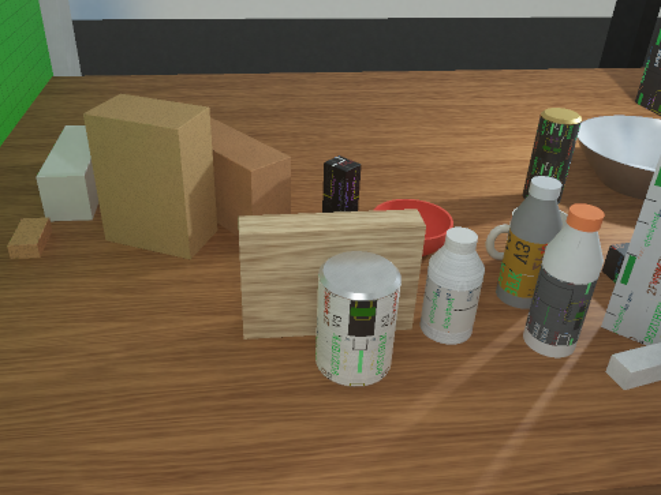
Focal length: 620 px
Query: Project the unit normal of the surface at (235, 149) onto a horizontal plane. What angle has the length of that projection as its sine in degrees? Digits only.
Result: 0
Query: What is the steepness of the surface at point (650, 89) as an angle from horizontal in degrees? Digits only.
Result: 90
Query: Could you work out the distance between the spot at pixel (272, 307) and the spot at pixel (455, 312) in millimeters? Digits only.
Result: 182
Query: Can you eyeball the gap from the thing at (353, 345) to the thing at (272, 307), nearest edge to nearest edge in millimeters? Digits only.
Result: 6
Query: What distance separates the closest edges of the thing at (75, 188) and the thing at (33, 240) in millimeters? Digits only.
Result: 23
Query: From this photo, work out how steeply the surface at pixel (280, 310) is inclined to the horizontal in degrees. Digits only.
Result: 90
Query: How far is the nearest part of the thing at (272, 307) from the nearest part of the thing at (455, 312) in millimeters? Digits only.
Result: 10
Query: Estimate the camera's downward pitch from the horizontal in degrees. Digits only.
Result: 33
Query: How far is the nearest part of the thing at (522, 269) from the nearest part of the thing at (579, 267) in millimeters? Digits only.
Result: 26
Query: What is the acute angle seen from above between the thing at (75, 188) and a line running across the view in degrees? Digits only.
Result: 82
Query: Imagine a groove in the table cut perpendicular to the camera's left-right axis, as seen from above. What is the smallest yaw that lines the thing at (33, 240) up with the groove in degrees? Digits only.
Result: 10
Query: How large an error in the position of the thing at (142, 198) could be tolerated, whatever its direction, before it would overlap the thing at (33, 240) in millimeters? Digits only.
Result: 72
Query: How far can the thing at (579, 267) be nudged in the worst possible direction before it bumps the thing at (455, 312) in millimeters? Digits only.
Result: 53
